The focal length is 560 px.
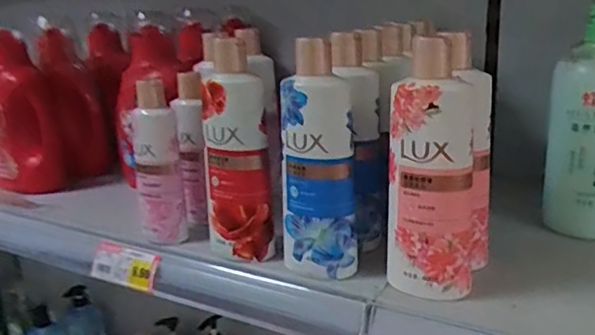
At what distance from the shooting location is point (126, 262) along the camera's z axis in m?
0.608

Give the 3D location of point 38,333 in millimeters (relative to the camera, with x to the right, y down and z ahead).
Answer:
(-592, 379, 1282)

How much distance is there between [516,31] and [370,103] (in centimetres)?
31.0

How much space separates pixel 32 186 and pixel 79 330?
0.548 m

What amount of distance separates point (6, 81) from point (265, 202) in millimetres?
444

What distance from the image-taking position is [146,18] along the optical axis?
71.5 centimetres

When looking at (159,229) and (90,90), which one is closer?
(159,229)

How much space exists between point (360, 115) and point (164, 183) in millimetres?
217

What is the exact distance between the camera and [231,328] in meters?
1.118

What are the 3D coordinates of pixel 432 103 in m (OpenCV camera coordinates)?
(0.101, -0.049, 0.424)

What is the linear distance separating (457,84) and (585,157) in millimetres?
202

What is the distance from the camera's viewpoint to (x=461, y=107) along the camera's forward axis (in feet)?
1.408

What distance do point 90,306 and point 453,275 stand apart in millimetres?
1044

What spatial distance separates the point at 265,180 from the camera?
21.26 inches

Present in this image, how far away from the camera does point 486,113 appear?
0.473 m

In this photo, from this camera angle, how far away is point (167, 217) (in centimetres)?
59.2

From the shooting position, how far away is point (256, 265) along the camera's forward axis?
1.803 ft

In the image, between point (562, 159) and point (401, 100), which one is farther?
point (562, 159)

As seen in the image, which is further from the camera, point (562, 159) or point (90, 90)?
point (90, 90)

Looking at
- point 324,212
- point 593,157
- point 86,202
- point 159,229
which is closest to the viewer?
point 324,212

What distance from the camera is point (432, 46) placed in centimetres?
42.1

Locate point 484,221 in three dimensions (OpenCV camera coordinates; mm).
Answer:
(167, 48, 502)

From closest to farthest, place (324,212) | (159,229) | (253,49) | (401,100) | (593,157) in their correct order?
1. (401,100)
2. (324,212)
3. (593,157)
4. (159,229)
5. (253,49)
